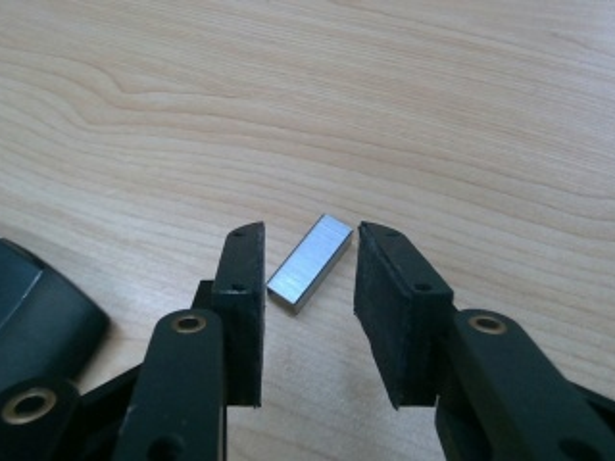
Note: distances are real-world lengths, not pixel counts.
Measured point to point, the spot at <91, 56> and the spot at <398, 329> are 23.2 cm apart.
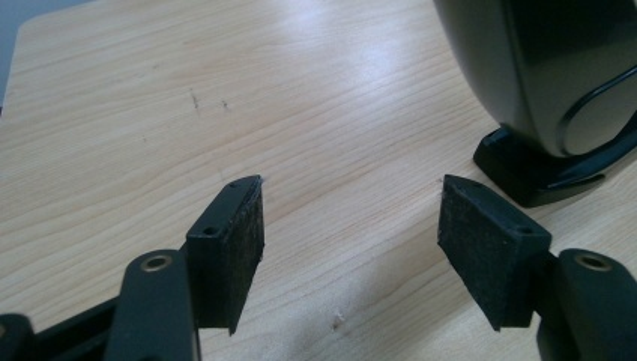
Measured point to point, the spot at <202, 318> and the spot at <583, 17> are 11.9 cm apart.
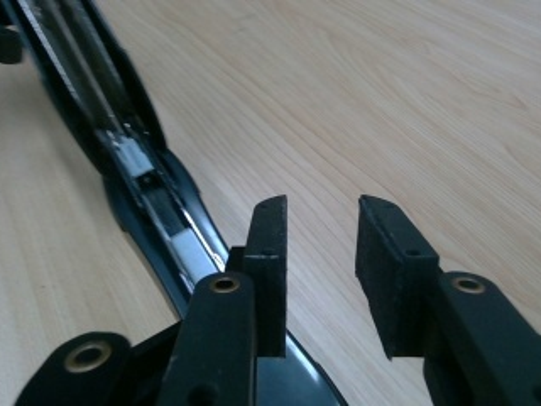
Measured point to point, the spot at <278, 19> and the spot at <92, 224> are 27.8 cm apart.
